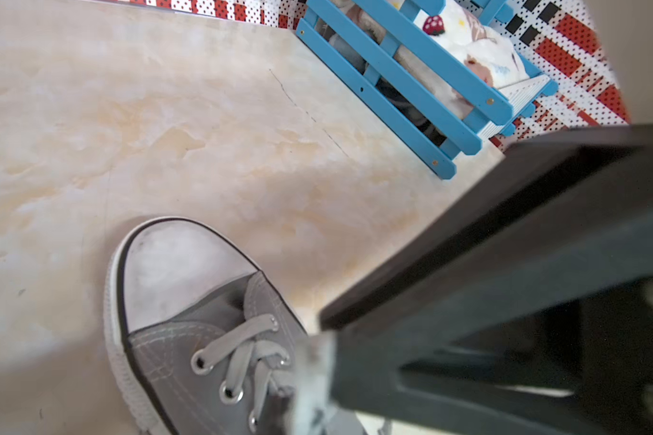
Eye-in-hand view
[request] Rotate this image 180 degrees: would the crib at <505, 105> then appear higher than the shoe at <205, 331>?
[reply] no
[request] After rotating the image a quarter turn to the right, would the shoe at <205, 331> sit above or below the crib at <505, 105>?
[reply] above
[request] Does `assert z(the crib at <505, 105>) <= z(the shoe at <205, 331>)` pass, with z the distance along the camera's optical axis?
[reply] no
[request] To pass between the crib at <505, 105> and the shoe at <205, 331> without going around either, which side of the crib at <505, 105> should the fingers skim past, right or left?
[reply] left
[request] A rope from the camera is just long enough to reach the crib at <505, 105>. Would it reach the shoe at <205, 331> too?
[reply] yes
